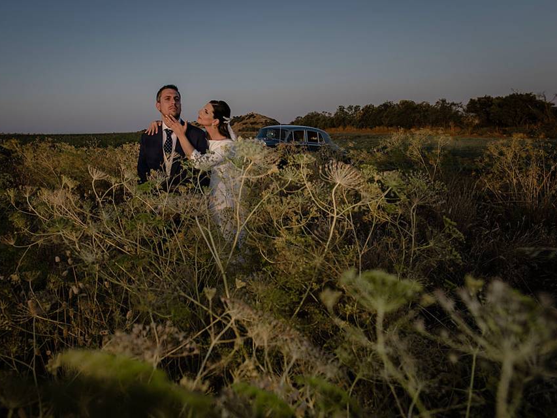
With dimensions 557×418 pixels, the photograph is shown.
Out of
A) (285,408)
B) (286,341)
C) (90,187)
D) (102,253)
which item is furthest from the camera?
(90,187)

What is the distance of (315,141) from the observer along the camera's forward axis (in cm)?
1405

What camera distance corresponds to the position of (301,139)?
13.6m

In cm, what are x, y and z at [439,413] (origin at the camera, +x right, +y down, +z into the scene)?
(103, 131, 217)

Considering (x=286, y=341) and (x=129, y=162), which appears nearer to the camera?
(x=286, y=341)

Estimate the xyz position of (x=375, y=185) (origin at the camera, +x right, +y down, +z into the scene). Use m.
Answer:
(0.68, -0.16, 2.37)

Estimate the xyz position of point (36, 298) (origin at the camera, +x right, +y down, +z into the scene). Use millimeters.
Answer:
(-1752, 644, 2398)

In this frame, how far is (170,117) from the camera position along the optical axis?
15.3 ft

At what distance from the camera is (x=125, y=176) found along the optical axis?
2613 millimetres

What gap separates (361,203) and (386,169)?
7.19 meters

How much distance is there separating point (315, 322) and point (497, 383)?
1071 millimetres

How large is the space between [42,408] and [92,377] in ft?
1.58

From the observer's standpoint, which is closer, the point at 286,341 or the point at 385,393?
the point at 286,341

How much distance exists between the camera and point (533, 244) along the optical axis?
14.2 feet

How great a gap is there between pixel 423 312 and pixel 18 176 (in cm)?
1020

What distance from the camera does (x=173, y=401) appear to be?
1.07m

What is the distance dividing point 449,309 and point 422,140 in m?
6.37

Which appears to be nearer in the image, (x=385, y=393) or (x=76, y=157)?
(x=385, y=393)

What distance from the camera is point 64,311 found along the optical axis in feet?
8.97

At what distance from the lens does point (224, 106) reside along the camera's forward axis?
5054 mm

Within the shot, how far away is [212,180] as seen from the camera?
15.8ft

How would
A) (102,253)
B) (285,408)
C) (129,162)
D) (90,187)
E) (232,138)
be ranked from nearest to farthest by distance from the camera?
(285,408)
(102,253)
(232,138)
(129,162)
(90,187)

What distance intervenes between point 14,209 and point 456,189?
309 inches
